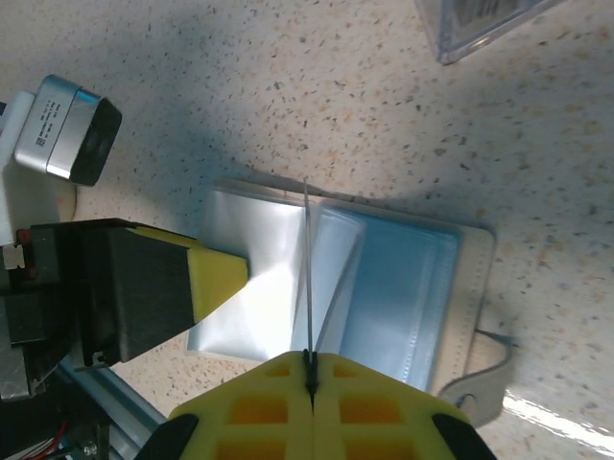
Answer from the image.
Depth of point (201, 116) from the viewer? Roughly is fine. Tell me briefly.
Approximately 24 cm.
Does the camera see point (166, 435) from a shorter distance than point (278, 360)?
yes
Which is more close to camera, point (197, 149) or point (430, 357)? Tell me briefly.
Point (430, 357), it seems.
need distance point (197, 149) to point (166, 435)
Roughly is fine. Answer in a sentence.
I'd say 22 cm.
